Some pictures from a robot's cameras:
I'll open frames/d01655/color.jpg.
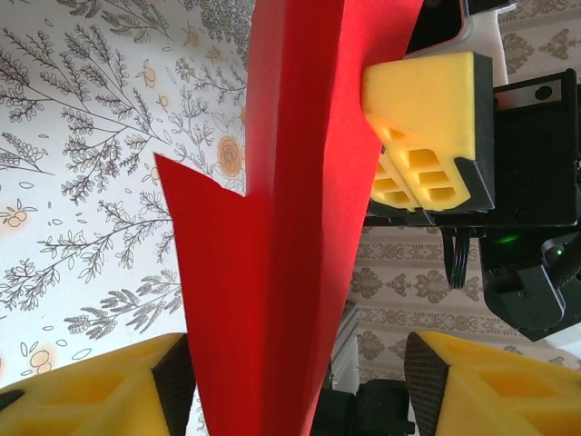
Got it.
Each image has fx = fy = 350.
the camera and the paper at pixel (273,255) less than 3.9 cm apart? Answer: no
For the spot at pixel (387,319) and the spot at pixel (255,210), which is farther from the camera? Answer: the spot at pixel (387,319)
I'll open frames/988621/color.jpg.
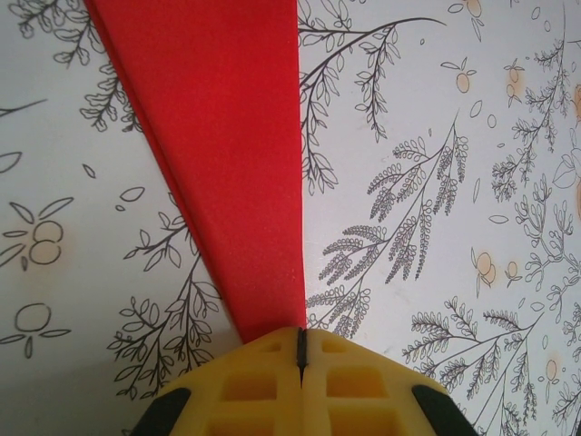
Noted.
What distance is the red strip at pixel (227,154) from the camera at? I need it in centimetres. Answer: 8.5 cm
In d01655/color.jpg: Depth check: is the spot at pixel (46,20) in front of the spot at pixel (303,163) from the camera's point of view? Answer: no
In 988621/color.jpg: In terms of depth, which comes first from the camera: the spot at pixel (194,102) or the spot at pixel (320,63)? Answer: the spot at pixel (194,102)
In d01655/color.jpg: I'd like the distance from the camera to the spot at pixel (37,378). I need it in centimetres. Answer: 6.7 cm
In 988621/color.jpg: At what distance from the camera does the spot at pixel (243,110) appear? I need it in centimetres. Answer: 8.7 cm
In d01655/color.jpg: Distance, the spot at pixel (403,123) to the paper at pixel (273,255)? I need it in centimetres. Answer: 5.6 cm
